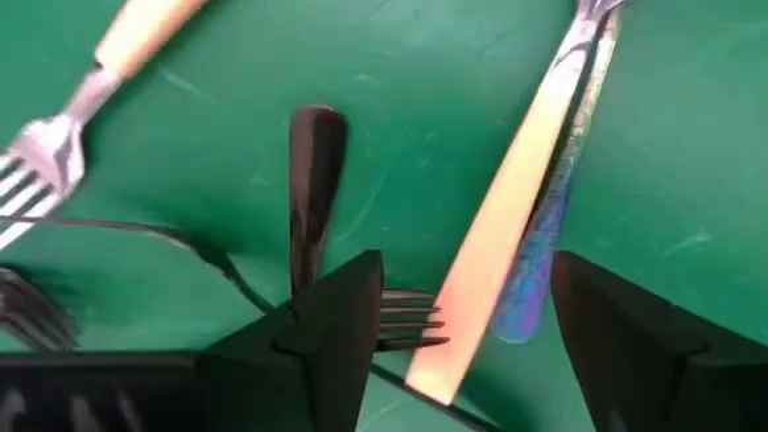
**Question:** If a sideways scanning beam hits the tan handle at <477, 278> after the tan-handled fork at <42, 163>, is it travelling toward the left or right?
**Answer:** Right.

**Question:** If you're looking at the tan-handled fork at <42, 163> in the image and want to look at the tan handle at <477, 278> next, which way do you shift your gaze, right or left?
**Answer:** Right.

